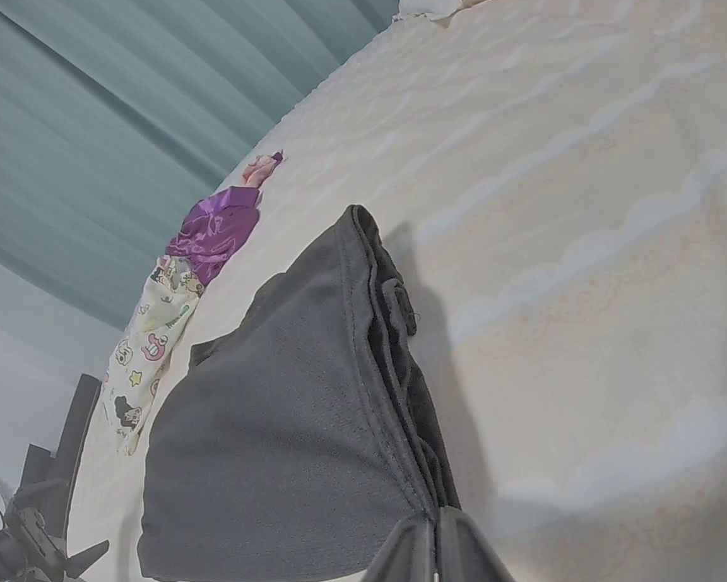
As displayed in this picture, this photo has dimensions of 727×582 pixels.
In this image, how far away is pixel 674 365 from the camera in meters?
0.066

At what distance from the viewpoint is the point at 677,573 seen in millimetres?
37

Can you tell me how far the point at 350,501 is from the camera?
0.112 m

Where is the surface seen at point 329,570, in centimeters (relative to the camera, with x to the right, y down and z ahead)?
(-1.9, 11.2, 10.5)

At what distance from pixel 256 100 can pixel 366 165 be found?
58.33 inches

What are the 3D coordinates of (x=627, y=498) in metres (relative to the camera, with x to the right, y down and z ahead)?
(0.069, 0.053, 0.057)

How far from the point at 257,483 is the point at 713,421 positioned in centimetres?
19.2

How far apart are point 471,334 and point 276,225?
0.325 metres

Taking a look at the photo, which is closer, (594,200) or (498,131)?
(594,200)

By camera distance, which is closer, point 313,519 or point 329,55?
point 313,519

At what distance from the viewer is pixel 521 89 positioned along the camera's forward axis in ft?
0.681

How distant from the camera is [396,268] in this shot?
16.9cm

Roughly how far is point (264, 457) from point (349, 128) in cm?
40.5

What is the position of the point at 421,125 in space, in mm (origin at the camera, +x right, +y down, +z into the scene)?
(46, -148, 278)

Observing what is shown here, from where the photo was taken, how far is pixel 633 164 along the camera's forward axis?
0.111 metres

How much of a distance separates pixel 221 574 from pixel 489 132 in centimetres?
32.3

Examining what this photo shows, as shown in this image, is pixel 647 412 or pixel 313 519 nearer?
pixel 647 412

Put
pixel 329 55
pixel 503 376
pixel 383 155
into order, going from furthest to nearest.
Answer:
pixel 329 55, pixel 383 155, pixel 503 376

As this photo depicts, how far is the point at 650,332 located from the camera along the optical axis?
76mm

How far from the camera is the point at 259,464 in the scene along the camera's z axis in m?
0.154

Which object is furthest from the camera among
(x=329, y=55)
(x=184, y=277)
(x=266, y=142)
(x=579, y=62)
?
(x=329, y=55)

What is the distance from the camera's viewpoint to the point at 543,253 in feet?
0.401
